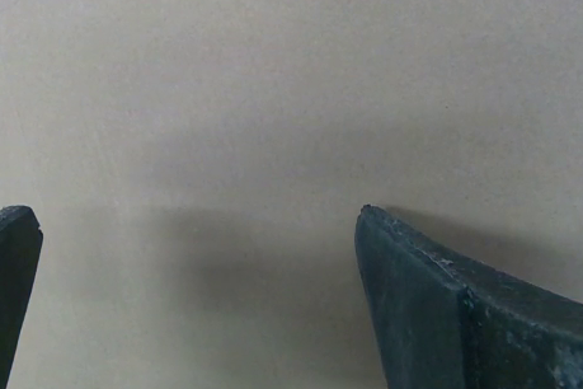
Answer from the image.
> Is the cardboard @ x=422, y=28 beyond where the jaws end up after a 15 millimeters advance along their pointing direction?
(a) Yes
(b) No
a
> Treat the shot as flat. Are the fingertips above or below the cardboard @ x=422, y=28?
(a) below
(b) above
a
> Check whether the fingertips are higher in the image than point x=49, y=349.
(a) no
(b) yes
b
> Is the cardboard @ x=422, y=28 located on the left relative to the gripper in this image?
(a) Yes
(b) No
b
